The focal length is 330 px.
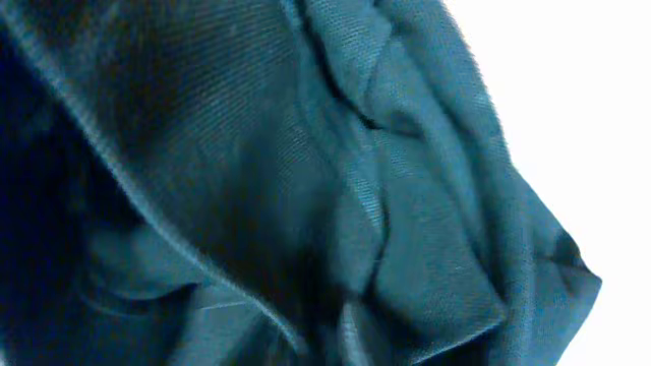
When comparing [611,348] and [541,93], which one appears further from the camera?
[611,348]

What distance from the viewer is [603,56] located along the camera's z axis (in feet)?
0.519

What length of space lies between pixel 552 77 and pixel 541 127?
0.080 ft

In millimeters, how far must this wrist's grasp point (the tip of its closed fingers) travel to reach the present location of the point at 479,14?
151

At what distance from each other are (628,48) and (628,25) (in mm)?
10

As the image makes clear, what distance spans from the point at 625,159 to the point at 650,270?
0.207ft

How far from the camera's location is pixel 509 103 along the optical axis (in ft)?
0.534

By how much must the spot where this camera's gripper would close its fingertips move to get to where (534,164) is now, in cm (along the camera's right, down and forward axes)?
(10.8, -4.4, 7.2)

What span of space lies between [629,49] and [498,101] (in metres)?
0.065

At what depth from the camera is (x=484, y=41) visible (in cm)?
15.8

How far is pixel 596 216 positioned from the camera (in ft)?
0.560

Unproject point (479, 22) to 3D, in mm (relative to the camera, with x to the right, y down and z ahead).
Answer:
(76, -76, 157)

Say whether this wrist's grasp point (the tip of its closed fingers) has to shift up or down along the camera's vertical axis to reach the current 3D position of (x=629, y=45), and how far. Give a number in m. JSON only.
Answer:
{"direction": "up", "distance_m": 0.100}

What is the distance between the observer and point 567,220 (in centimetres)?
17.1

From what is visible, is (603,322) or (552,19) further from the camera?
(603,322)

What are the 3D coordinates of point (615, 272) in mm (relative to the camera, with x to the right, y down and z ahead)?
(157, 49, 175)

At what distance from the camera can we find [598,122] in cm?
16.3

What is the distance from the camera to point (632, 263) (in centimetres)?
17.4

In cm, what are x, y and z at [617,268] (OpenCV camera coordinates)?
(15.8, 4.7, 17.5)

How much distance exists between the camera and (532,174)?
0.551ft

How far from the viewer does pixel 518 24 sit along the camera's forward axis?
157 millimetres

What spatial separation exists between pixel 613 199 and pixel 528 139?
5.6 cm

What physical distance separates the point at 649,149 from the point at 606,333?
0.102 meters

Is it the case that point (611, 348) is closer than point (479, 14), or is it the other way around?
point (479, 14)
